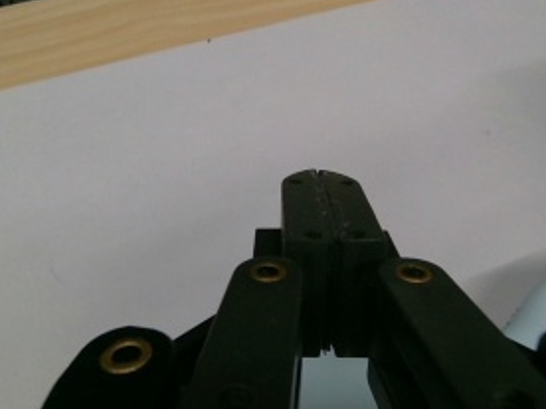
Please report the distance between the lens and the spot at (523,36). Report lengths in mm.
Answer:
about 248 mm
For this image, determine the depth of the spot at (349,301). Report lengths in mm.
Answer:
about 82 mm
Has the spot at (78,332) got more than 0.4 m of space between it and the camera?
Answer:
no
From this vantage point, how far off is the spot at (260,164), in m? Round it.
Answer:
about 0.22 m
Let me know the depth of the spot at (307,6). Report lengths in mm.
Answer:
about 294 mm
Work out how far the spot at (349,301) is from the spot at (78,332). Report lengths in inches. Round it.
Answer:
about 6 in
